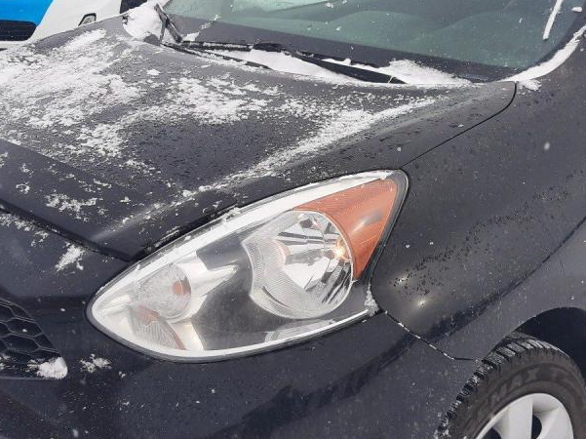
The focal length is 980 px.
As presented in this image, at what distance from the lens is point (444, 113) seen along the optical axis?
2061 millimetres

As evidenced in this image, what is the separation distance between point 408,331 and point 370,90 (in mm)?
721

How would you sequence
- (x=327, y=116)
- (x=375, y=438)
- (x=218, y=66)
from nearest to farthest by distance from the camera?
(x=375, y=438) < (x=327, y=116) < (x=218, y=66)

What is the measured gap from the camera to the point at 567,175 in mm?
2051

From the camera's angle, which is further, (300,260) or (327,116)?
(327,116)

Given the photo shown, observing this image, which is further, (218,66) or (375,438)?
(218,66)

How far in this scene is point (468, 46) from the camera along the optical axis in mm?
2436

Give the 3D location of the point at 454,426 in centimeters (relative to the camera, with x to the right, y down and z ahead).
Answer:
(31, 39, 183)

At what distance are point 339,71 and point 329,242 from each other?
2.59 ft

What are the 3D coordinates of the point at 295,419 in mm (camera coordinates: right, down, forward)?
(6, 339, 1659)

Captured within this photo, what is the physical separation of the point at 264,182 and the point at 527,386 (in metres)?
0.69

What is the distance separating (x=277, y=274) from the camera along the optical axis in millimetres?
1741

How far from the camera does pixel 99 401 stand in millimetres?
1686

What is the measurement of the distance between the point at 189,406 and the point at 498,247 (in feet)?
2.22

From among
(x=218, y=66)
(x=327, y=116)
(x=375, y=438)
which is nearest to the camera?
(x=375, y=438)

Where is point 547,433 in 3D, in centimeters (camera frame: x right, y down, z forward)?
(56, 47, 209)

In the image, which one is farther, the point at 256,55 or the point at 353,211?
the point at 256,55

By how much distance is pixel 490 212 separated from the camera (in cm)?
191

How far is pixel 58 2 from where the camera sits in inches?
308

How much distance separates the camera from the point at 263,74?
2.44 meters

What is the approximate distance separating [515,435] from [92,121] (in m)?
1.15

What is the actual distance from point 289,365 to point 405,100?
0.76 m

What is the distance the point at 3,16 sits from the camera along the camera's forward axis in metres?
7.84
